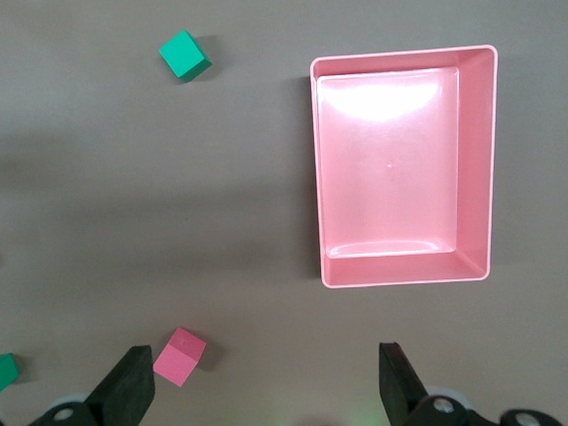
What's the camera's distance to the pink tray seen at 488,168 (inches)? 20.6 inches
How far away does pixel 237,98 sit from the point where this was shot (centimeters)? 60.8 centimeters
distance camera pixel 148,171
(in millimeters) 643 millimeters
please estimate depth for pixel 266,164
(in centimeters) 62.9 centimeters
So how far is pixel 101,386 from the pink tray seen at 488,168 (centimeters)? 53.9 centimeters
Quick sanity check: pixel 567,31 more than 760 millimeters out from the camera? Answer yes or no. no
